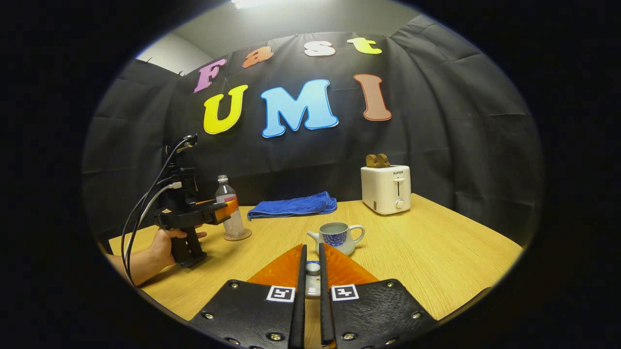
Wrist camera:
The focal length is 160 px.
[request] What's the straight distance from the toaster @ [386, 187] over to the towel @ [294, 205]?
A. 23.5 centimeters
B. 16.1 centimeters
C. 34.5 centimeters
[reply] C.
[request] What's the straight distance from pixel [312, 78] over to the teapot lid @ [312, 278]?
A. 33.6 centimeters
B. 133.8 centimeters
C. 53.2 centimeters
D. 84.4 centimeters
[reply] D.
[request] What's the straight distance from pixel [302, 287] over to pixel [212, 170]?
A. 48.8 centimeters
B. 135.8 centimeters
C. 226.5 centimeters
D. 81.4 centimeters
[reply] D.
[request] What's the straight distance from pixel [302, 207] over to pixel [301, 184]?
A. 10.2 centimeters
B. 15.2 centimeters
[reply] B.
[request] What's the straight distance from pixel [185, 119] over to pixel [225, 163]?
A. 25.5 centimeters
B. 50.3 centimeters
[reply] B.
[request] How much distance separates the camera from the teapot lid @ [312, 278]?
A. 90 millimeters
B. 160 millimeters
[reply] A.
